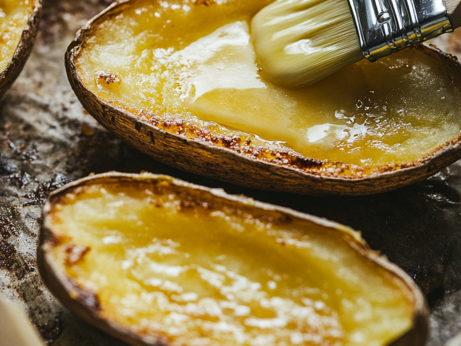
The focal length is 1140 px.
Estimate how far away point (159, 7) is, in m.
0.372
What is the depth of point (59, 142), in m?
0.379
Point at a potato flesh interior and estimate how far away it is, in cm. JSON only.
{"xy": [227, 277], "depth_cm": 32.6}
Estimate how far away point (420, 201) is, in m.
0.364
